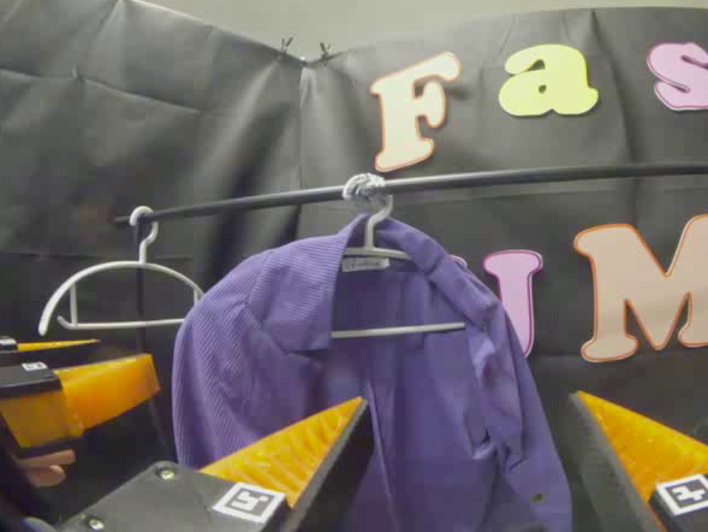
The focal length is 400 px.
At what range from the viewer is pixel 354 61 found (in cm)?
104.5

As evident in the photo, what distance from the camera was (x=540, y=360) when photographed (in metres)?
0.676

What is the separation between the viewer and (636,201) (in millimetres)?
584

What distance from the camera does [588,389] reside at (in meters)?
0.617

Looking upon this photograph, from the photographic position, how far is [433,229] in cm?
83.0

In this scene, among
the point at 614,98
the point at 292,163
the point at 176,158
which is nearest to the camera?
the point at 614,98

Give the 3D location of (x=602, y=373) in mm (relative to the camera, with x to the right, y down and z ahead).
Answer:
(463, 251, 603)

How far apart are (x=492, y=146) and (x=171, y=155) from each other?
783 millimetres

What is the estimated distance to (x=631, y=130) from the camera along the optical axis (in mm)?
606

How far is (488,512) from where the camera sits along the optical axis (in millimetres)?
444

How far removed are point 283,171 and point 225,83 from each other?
0.336 m

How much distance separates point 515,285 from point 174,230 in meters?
0.778

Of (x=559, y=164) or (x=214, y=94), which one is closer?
(x=559, y=164)

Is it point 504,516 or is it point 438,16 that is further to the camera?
point 438,16

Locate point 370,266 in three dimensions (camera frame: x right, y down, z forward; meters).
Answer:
(0.018, 0.001, 0.428)

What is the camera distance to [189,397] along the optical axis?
0.316 m

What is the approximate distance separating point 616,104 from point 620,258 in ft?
1.326
